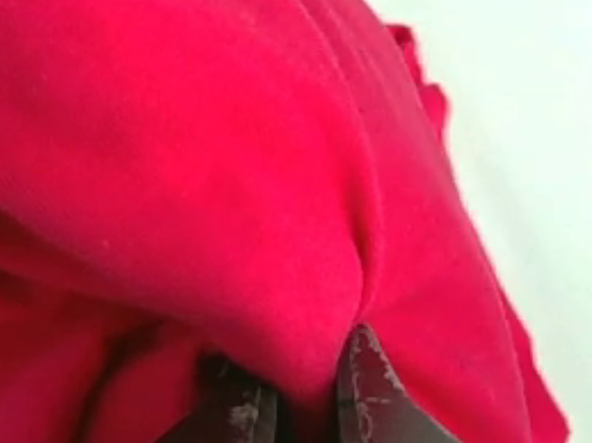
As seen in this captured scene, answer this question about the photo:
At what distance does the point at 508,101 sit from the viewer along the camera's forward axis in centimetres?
50.1

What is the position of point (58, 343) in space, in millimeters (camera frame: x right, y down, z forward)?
(-35, 18, 130)

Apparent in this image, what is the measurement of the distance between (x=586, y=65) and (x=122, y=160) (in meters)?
0.47

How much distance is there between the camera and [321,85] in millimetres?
132

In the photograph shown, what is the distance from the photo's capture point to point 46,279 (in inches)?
4.93

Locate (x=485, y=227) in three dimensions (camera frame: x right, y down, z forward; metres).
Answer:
(0.102, 0.003, 0.480)

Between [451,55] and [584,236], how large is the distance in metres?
0.13

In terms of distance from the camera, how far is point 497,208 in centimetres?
48.5

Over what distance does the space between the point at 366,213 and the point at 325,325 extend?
0.075ft

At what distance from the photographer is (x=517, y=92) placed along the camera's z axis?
0.50 m

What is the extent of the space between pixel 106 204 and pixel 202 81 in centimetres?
2.1

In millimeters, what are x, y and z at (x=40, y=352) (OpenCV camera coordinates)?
(-37, 19, 129)

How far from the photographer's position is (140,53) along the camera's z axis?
11.6 centimetres

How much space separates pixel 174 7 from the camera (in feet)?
0.40

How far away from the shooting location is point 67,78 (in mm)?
112

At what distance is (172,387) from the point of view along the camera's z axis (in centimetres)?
12.8

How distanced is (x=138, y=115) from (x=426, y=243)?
0.210 ft

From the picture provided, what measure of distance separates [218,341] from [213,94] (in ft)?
0.11
